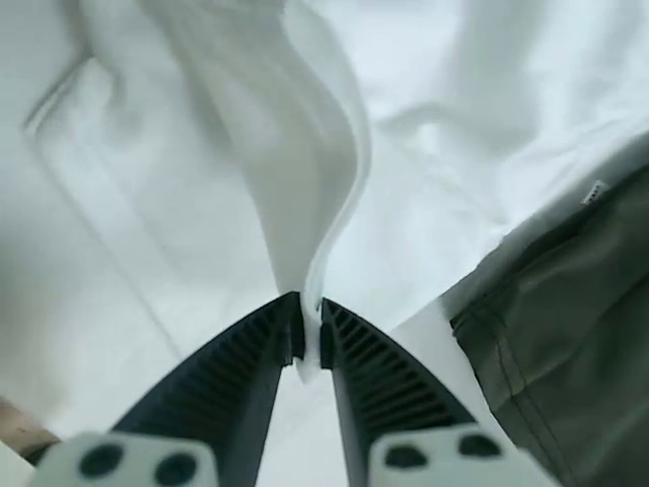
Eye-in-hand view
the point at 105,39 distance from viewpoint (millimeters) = 141
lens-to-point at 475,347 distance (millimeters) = 175
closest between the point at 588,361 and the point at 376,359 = point at 376,359
